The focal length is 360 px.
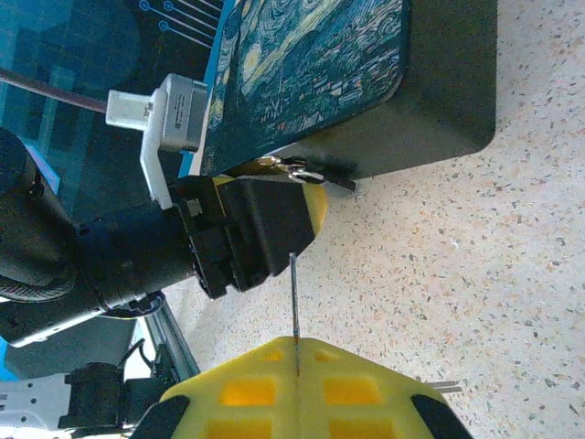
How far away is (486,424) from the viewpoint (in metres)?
0.180

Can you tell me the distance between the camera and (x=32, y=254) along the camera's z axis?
0.155 metres

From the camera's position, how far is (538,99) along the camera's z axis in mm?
187

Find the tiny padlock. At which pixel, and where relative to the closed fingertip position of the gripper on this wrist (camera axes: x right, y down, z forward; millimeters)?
(304, 172), offset (6, -70, 158)

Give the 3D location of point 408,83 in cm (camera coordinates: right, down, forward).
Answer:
(4.9, -6.0, 15.4)

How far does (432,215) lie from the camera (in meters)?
0.228

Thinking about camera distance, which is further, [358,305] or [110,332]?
[110,332]

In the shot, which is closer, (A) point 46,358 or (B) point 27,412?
(B) point 27,412

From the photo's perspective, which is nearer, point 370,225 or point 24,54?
point 370,225

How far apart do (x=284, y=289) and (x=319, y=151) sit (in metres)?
0.165

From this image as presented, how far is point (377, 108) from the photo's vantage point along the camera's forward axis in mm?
165

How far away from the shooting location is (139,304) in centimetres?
22.3

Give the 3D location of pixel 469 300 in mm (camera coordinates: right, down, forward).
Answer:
(98, 43, 199)

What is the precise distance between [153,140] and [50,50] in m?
0.573

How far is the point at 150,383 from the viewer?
50.6 centimetres

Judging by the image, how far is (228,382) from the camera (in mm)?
71

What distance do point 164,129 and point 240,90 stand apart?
112 millimetres

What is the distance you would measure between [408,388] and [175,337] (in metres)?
0.567

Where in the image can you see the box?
[366,91]

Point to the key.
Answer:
(293, 297)
